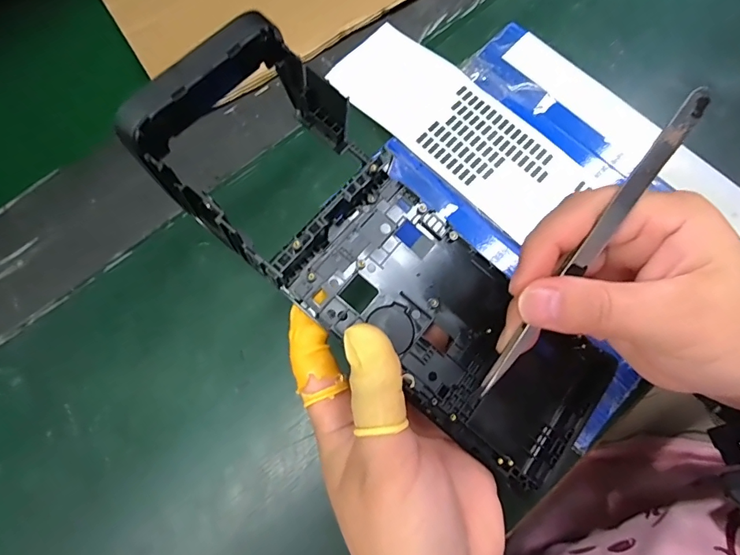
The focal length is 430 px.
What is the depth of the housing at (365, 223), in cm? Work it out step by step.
Opposite edges: (173, 65), (566, 449)
Physical size ≈ 23.7 cm
Apparent size = √((566 - 173)² + (449 - 65)²) = 549 px
Distance = focal length · physical size / apparent size = 430 · 23.7 / 549 = 18.6 cm
